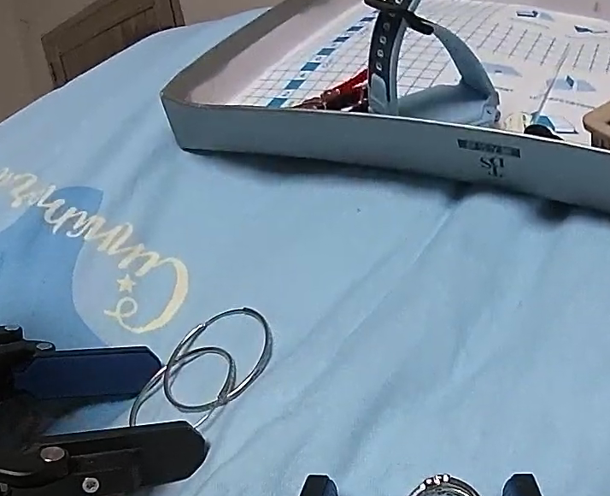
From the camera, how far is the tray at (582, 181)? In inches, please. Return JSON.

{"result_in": 6.8}

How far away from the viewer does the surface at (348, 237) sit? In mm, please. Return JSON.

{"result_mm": 203}

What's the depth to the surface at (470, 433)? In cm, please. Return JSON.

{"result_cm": 11.7}

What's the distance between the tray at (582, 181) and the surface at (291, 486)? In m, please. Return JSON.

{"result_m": 0.144}

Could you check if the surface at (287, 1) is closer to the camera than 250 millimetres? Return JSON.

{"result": false}

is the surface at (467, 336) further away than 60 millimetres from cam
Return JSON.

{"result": true}

